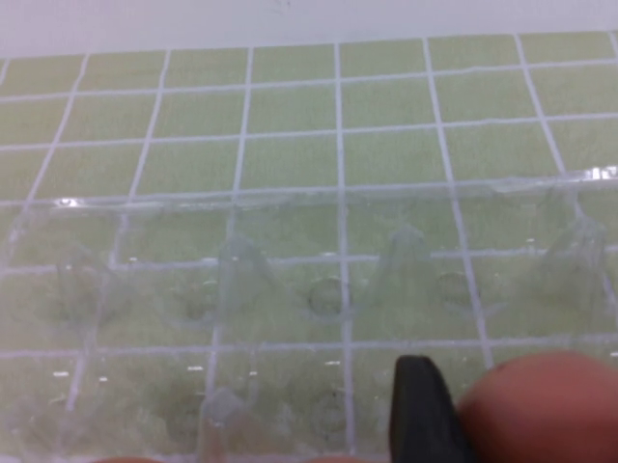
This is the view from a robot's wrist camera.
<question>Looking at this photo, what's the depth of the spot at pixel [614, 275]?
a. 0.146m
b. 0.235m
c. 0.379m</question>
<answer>b</answer>
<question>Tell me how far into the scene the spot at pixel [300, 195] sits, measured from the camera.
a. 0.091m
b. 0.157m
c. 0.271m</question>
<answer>c</answer>
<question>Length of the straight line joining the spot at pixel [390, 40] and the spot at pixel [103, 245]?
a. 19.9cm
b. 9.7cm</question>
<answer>a</answer>
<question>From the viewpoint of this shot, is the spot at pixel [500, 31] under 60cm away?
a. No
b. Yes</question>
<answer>b</answer>
